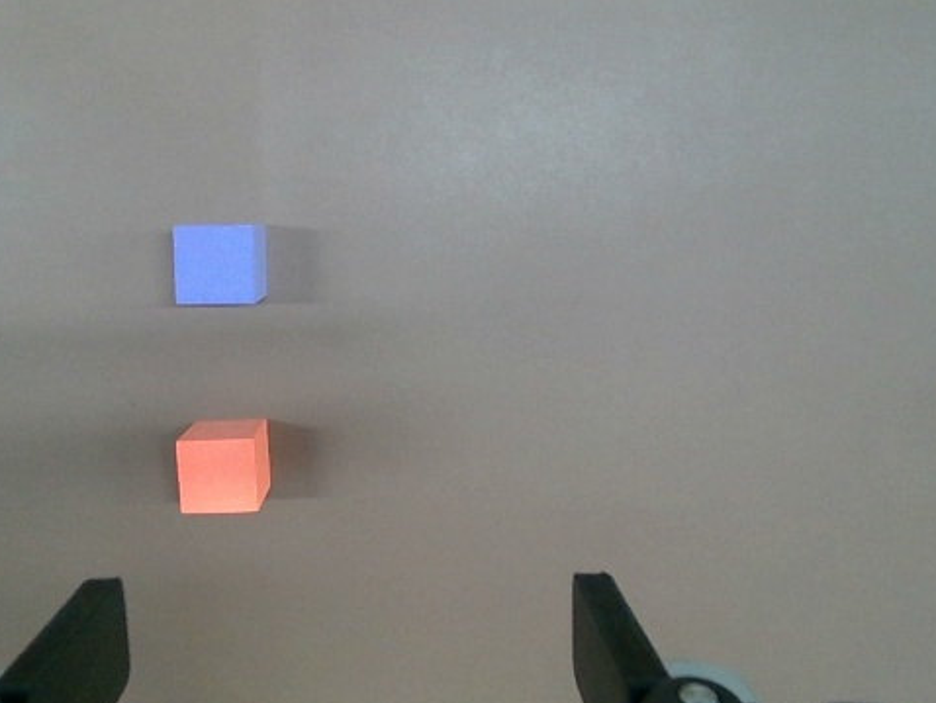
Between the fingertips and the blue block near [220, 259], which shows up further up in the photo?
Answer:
the blue block near [220, 259]
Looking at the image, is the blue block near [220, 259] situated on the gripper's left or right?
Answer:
left
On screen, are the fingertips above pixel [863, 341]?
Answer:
no
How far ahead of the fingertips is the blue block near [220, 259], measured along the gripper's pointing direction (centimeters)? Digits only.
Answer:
41
